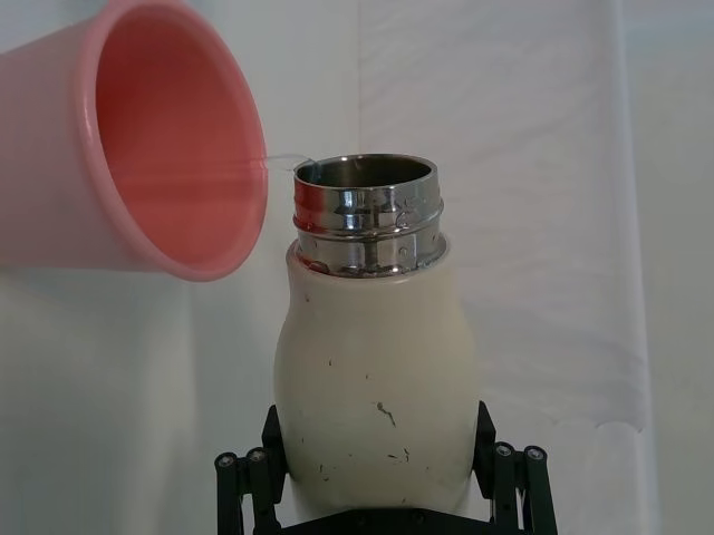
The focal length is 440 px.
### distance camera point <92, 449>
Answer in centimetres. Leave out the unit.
16.6

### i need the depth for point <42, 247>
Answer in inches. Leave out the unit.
4.0

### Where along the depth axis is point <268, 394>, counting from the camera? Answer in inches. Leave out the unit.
11.7

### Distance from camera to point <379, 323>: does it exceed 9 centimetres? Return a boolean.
true

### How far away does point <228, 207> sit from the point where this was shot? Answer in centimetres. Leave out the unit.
13.3

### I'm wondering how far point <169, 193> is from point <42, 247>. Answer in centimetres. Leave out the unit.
4.4

